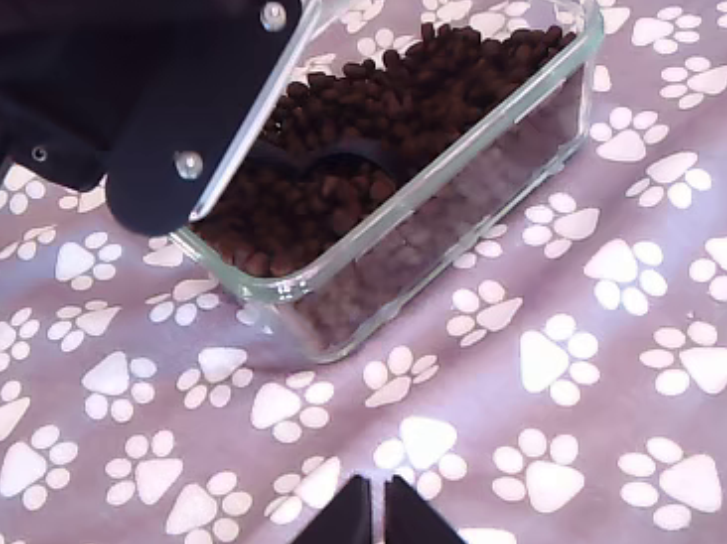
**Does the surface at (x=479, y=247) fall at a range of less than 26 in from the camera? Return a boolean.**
True

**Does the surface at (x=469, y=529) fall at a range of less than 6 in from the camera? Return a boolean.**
False

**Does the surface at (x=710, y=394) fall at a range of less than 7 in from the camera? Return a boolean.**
False

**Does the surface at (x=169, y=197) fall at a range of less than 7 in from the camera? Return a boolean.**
False

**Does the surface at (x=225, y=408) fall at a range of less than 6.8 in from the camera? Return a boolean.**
False

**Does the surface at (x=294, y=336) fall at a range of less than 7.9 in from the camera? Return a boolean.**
False

